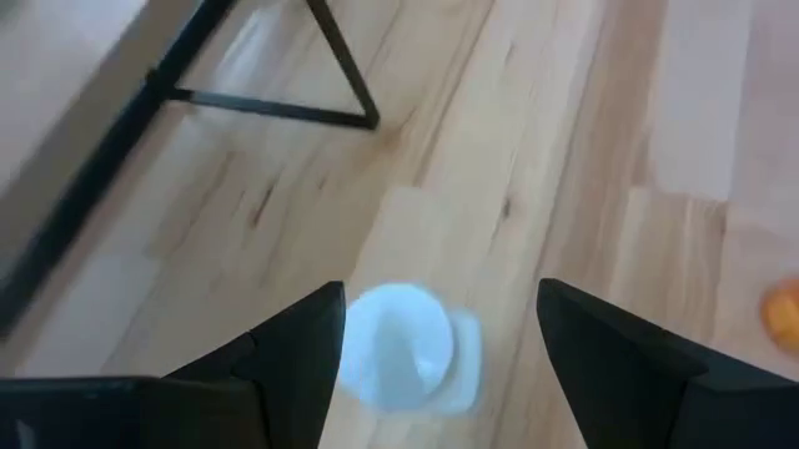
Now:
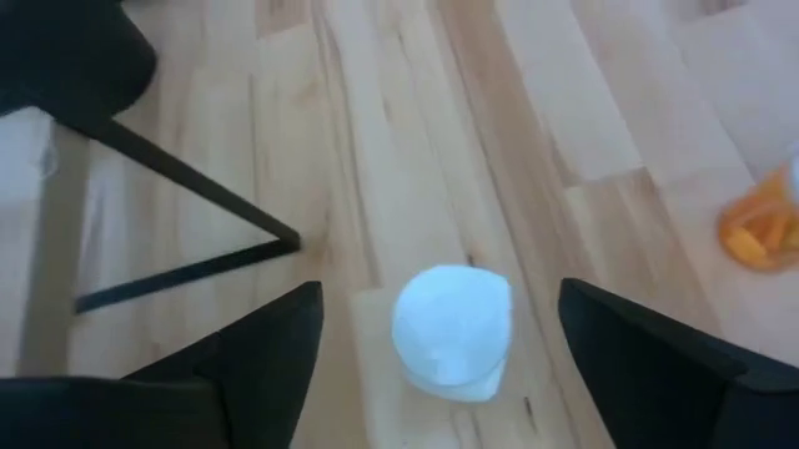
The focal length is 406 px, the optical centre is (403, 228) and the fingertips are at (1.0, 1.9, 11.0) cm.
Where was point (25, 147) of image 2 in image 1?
out of view
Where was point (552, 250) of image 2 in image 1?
[585, 231]
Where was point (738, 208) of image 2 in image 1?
[794, 287]
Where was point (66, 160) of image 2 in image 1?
out of view
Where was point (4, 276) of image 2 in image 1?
out of view
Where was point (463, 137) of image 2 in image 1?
[564, 104]
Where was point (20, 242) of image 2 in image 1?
out of view
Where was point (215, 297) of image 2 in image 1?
[289, 140]
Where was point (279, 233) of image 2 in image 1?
[367, 111]
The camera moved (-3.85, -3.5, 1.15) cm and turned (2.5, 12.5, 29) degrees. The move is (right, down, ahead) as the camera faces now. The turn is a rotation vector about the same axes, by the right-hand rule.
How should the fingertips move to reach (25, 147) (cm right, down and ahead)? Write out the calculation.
Same point in image 1: out of view, so can't triangulate
Depth ≈ 11.2 cm
Right of the camera ≈ -10.6 cm
Down from the camera ≈ -2.3 cm
From the fingertips = (right, down, depth) − fingertips = (-10.6, -2.3, 11.2) − (1.0, 1.9, 11.0) = (-11.6, -4.2, 0.2) cm
Is that point where the fingertips would close? no
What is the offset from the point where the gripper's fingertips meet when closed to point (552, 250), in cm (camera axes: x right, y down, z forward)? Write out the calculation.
Same point in image 1: (585, 231)
Lens distortion: small
Without the rotation = (585, 231) rotated by (-2.5, -12.5, -29) degrees = (474, 186)
Shift in x = 474 − 552 = -78 px
Pixels from centre = 474 − 403 = 71 px
Depth = (focal length × move right − pixels from centre × move ahead) / shift = (406 × (-3.85) − 71 × 1.15) / (-78) = (-1563.1 − 81.65) / (-78) = -1644.75 / (-78) = 21.1 cm
Right of the camera = (x − centre x) × depth / focal length = (552 − 403) × 21.1 / 406 = 7.7 cm
Down from the camera = (y − centre y) × depth / focal length = (250 − 228) × 21.1 / 406 = 1.1 cm
From the fingertips = (right, down, depth) − fingertips = (7.7, 1.1, 21.1) − (1.0, 1.9, 11.0) = (6.7, -0.8, 10.1) cm
Is that point where the fingertips would close? no
